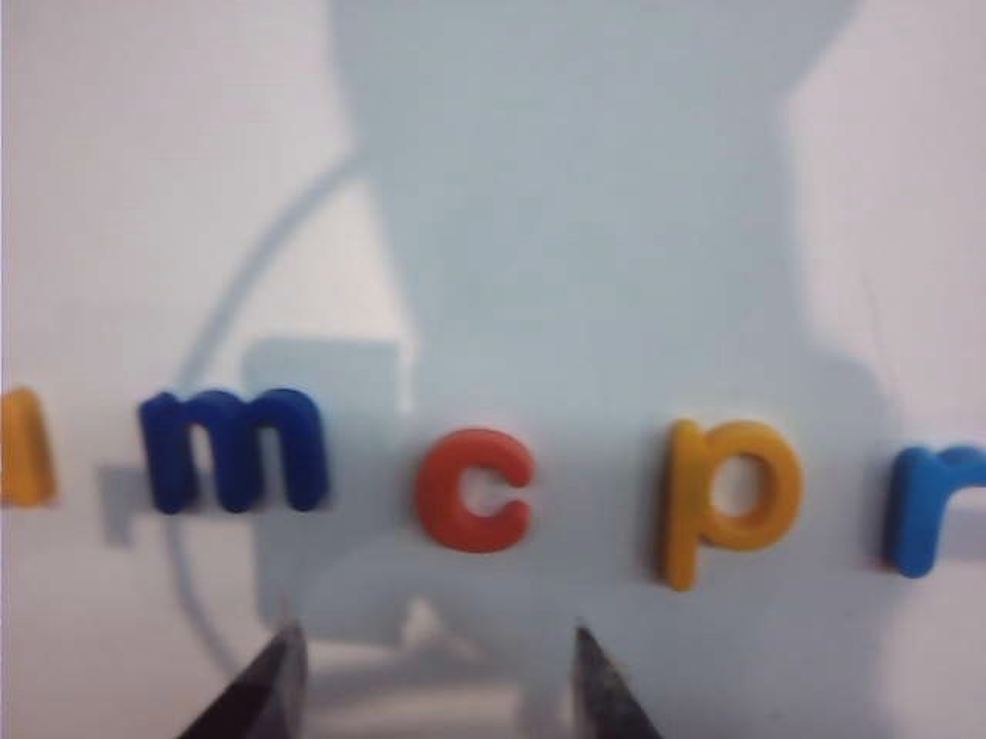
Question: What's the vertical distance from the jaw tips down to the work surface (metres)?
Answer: 0.043

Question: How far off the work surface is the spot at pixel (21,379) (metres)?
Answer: 0.000

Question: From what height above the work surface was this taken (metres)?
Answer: 0.126

